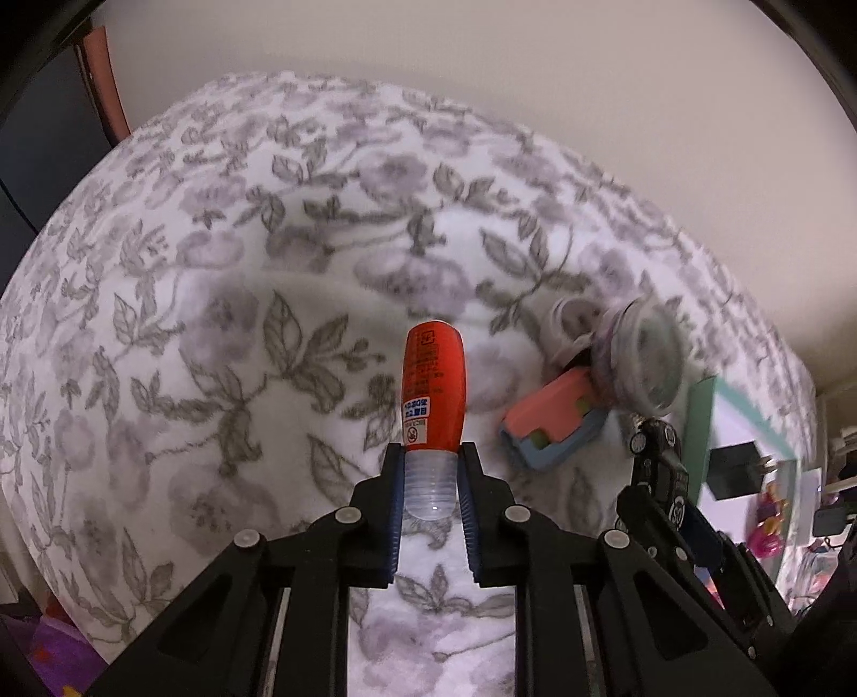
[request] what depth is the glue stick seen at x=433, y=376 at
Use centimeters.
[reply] About 12.0 cm
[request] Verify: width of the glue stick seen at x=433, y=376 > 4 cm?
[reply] No
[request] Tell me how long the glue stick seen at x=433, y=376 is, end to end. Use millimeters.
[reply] About 77 mm
